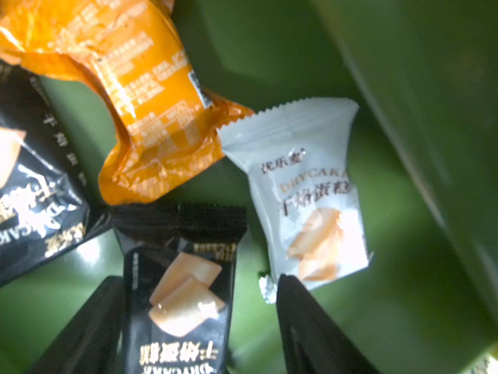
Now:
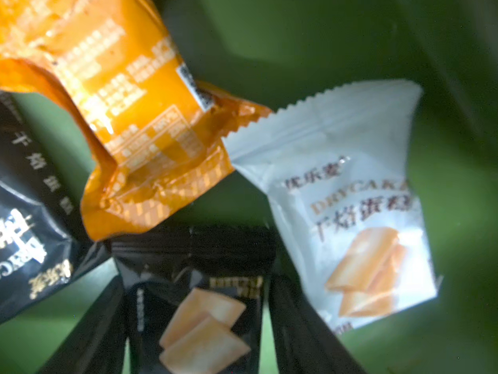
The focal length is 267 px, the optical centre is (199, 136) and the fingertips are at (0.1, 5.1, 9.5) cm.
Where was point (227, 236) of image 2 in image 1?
[208, 212]
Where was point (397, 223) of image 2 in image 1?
[340, 204]
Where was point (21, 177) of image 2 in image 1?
[51, 151]
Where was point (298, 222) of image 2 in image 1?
[269, 198]
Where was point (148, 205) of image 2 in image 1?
[151, 181]
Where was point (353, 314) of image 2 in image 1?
[307, 279]
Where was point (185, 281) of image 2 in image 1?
[174, 246]
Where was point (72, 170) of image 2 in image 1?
[87, 151]
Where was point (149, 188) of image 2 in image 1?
[153, 168]
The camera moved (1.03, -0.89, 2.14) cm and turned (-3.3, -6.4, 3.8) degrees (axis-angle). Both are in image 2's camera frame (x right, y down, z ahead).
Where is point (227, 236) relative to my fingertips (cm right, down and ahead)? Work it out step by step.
Match in image 1: (208, 212)
Lens distortion: small
With the camera's turn undone = (208, 212) rotated by (3.3, 6.4, -3.8) degrees = (242, 195)
Parallax in y = 195 − 236 = -41 px
Pixels from centre = 195 − 136 = 59 px
Depth = (focal length × move down − pixels from centre × move ahead) / parallax = (267 × (-0.89) − 59 × 2.14) / (-41) = (-237.63 − 126.26) / (-41) = -363.89 / (-41) = 8.9 cm
Right of the camera ≈ 0.9 cm
Down from the camera ≈ 3.1 cm
Offset = (right, down, depth) − fingertips = (0.9, 3.1, 8.9) − (0.1, 5.1, 9.5) = (0.8, -2.0, -0.6) cm
Between the fingers? no
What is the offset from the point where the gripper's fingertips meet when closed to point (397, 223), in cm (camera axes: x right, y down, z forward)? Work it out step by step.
Match in image 1: (340, 204)
Lens distortion: small
With the camera's turn undone = (340, 204) rotated by (3.3, 6.4, -3.8) degrees = (383, 181)
Parallax in y = 181 − 223 = -42 px
Pixels from centre = 181 − 136 = 45 px
Depth = (focal length × move down − pixels from centre × move ahead) / parallax = (267 × (-0.89) − 45 × 2.14) / (-42) = (-237.63 − 96.3) / (-42) = -333.93 / (-42) = 8.0 cm
Right of the camera ≈ 5.9 cm
Down from the camera ≈ 2.4 cm
Offset = (right, down, depth) − fingertips = (5.9, 2.4, 8.0) − (0.1, 5.1, 9.5) = (5.8, -2.7, -1.5) cm
Between the fingers? no
